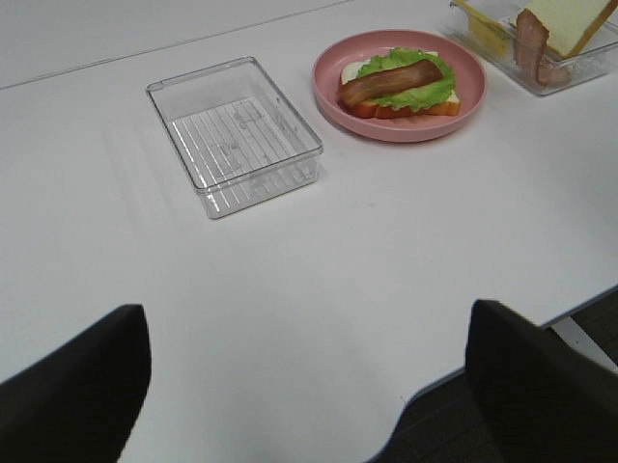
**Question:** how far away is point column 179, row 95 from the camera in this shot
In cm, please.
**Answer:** 56.4

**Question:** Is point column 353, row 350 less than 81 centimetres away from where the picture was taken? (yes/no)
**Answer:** yes

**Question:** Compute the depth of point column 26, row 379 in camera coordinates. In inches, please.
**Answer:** 3.2

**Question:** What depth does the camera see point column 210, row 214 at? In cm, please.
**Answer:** 46.9

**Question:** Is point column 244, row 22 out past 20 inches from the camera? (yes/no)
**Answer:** yes

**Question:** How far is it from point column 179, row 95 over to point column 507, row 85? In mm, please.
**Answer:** 406

